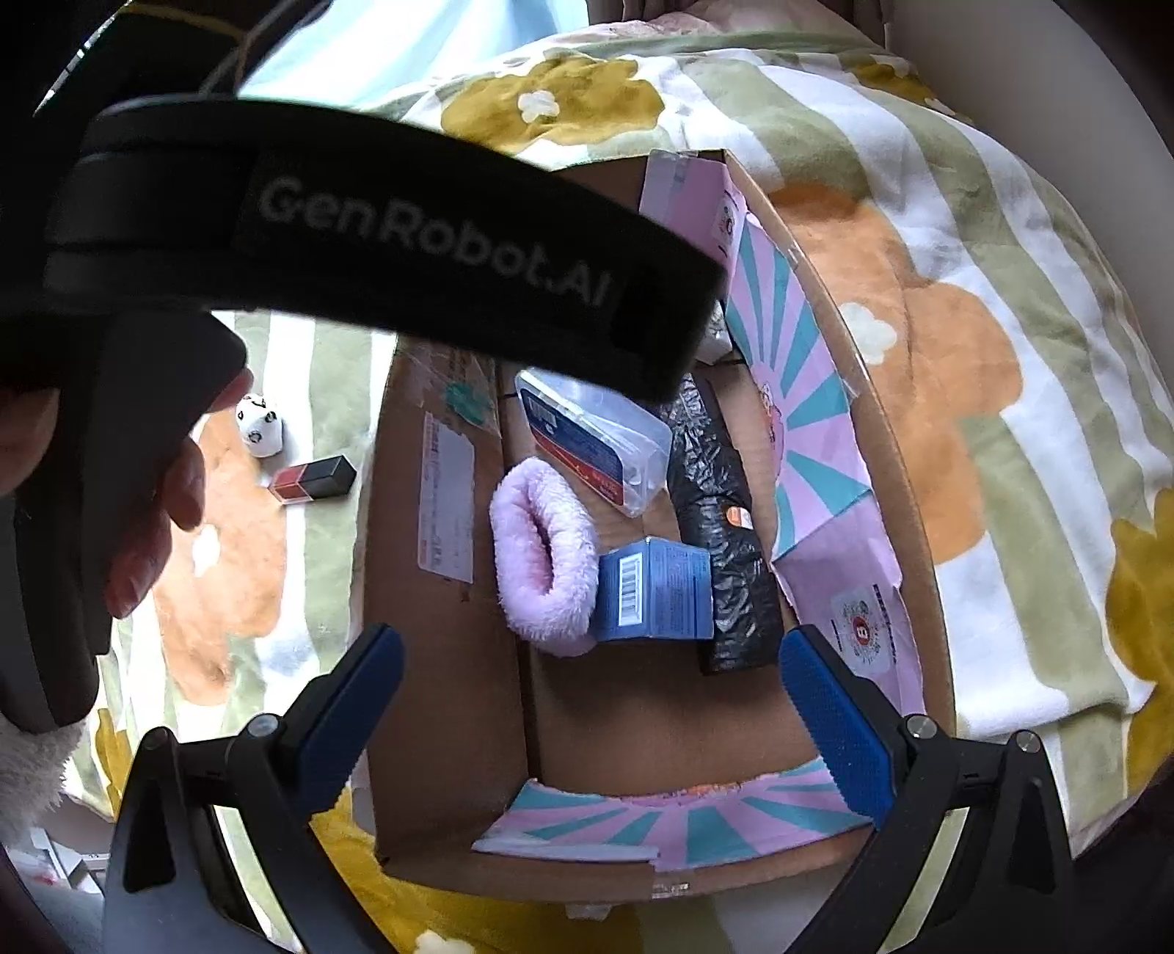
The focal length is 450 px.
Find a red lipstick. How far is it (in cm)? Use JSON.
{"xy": [312, 478], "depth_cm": 27.8}
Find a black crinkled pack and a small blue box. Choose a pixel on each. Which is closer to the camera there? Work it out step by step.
Black crinkled pack: pixel (720, 514), depth ~ 19.2 cm
Small blue box: pixel (654, 591), depth ~ 16.4 cm
Comparison: 16.4 < 19.2
Closer to the camera: small blue box
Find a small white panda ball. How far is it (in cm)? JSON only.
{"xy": [261, 430], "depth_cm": 29.6}
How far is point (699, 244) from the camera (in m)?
0.242
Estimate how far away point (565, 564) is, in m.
0.174
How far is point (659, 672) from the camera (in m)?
0.190
